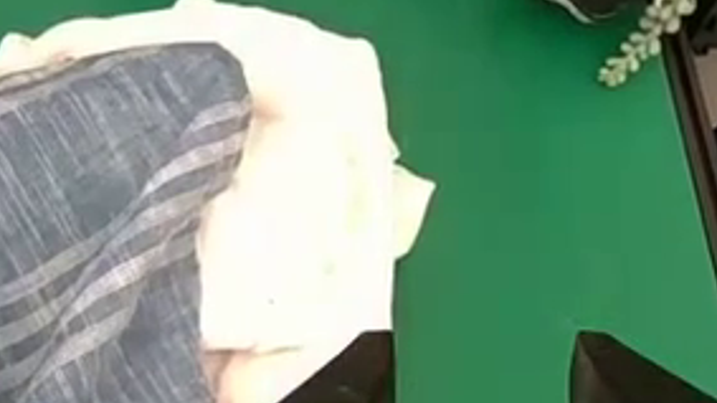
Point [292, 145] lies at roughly 0.409m from the camera.
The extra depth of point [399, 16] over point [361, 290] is 0.125m.
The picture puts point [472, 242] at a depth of 0.467m.
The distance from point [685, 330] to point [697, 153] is 0.116m.
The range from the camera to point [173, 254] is 0.353m.
